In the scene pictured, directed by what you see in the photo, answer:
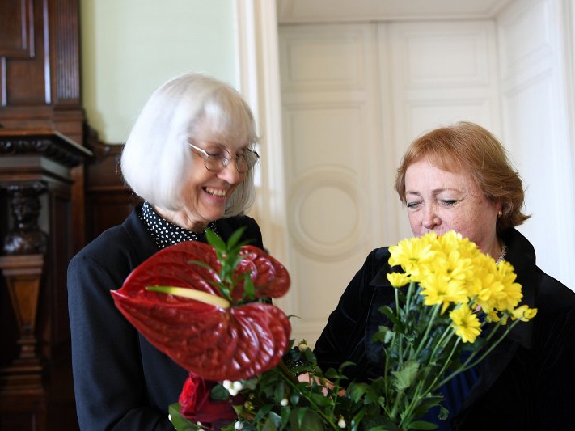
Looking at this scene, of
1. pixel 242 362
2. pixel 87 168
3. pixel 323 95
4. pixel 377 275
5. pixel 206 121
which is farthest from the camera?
pixel 323 95

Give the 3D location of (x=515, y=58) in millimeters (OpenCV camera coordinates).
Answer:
(1323, -910, 3652)

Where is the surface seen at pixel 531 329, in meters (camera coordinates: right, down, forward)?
(0.44, 0.21, 1.13)

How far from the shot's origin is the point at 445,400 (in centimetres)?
120

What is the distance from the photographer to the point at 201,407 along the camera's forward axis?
688 mm

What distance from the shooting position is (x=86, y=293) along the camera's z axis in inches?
38.6

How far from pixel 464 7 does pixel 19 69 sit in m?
2.48

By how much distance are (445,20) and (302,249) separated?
5.32 feet

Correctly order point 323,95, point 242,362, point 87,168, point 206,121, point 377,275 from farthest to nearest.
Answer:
point 323,95 > point 87,168 > point 377,275 > point 206,121 > point 242,362

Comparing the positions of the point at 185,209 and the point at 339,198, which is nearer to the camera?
the point at 185,209

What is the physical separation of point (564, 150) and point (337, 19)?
1.46 meters

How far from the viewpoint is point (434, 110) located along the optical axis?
3788 millimetres

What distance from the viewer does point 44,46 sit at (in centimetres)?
305

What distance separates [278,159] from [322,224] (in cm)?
73

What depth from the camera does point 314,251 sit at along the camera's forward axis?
146 inches

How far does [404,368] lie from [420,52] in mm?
3373

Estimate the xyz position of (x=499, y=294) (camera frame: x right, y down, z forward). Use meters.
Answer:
(0.23, 0.08, 0.67)

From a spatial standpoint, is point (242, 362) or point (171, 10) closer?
point (242, 362)

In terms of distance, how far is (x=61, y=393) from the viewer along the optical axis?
7.43 feet

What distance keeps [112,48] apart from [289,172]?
1.21 m

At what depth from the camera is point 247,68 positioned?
3.07m

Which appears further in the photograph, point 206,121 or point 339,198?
point 339,198

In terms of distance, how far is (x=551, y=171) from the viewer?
3393mm
